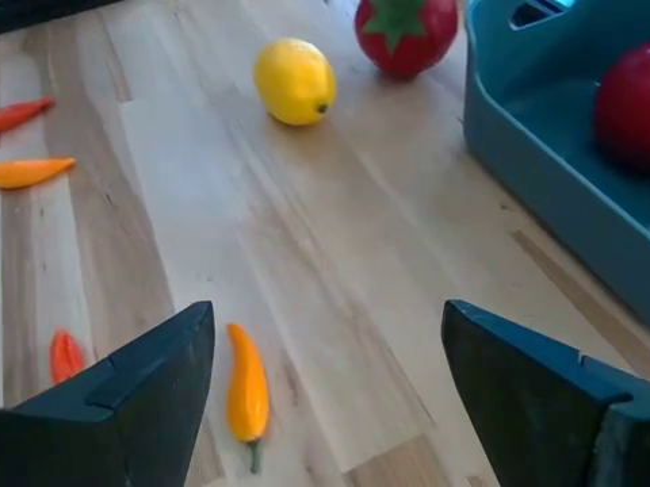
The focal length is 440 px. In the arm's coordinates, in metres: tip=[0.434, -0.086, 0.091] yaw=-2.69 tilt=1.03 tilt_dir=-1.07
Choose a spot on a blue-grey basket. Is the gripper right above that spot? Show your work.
Blue-grey basket: pixel (616, 215)
Where the gripper would land: (340, 429)
Offset right in the image ~ 0.118 m
Offset up in the image ~ 0.067 m
Image right, in the arm's axes = (cos(yaw), sin(yaw)) = (cos(-2.69), sin(-2.69)) = (-0.900, -0.436)
Image up, in the arm's axes = (-sin(yaw), cos(yaw)) = (0.436, -0.900)
Move = offset right * image right + offset up * image up = 0.118 * (-0.900, -0.436) + 0.067 * (0.436, -0.900) = (-0.077, -0.112) m
New position = tip + move = (0.434, -0.086) + (-0.077, -0.112) = (0.357, -0.198) m
Distance to move = sqrt((-0.077)**2 + (-0.112)**2) = 0.136 m
Lined up (within 0.02 m)? 0.136 >= 0.02, so no
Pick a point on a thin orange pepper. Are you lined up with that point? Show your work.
Thin orange pepper: pixel (8, 117)
Where the gripper would land: (340, 429)
Offset right in the image ~ -0.230 m
Offset up in the image ~ 0.220 m
Image right, in the arm's axes = (cos(yaw), sin(yaw)) = (cos(-2.69), sin(-2.69)) = (-0.900, -0.436)
Image up, in the arm's axes = (-sin(yaw), cos(yaw)) = (0.436, -0.900)
Move = offset right * image right + offset up * image up = -0.230 * (-0.900, -0.436) + 0.220 * (0.436, -0.900) = (0.303, -0.098) m
New position = tip + move = (0.434, -0.086) + (0.303, -0.098) = (0.737, -0.184) m
Distance to move = sqrt(0.303**2 + (-0.098)**2) = 0.318 m
Lined up (within 0.02 m)? 0.318 >= 0.02, so no
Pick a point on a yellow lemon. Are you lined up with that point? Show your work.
Yellow lemon: pixel (294, 76)
Where the gripper would land: (340, 429)
Offset right in the image ~ -0.015 m
Offset up in the image ~ 0.197 m
Image right, in the arm's axes = (cos(yaw), sin(yaw)) = (cos(-2.69), sin(-2.69)) = (-0.900, -0.436)
Image up, in the arm's axes = (-sin(yaw), cos(yaw)) = (0.436, -0.900)
Move = offset right * image right + offset up * image up = -0.015 * (-0.900, -0.436) + 0.197 * (0.436, -0.900) = (0.099, -0.171) m
New position = tip + move = (0.434, -0.086) + (0.099, -0.171) = (0.533, -0.257) m
Distance to move = sqrt(0.099**2 + (-0.171)**2) = 0.198 m
Lined up (within 0.02 m)? 0.198 >= 0.02, so no
